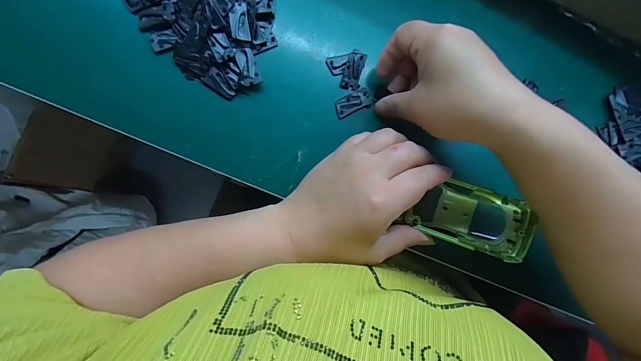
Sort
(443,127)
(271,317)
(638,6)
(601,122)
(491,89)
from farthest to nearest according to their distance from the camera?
1. (601,122)
2. (638,6)
3. (443,127)
4. (491,89)
5. (271,317)

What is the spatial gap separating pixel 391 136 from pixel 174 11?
0.22 meters

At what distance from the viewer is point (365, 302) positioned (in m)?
0.19

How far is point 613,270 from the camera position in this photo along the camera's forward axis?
0.22 meters

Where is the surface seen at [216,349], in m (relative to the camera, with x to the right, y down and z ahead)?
(-0.050, 0.082, 0.158)

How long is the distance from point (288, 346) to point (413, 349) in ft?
0.23

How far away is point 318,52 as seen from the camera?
307 mm

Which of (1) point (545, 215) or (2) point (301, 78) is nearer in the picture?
(1) point (545, 215)

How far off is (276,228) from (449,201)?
6.49 inches

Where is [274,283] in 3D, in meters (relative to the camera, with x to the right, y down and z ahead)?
(-0.028, 0.062, 0.197)

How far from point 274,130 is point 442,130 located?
146mm

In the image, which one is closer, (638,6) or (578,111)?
(638,6)

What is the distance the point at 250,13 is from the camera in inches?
11.46

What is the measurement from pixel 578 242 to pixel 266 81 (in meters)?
0.28

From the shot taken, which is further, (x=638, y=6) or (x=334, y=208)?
(x=638, y=6)

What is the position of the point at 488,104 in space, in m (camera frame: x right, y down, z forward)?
(0.112, -0.051, 0.217)

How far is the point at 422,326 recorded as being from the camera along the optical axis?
0.19m

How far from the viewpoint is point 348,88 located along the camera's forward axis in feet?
1.01

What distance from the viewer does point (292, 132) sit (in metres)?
0.30

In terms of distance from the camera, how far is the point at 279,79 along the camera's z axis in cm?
30.3

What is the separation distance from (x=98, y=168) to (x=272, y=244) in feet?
2.38

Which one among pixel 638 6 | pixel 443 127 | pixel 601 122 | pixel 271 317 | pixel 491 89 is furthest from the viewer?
pixel 601 122

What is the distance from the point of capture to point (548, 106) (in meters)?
0.21
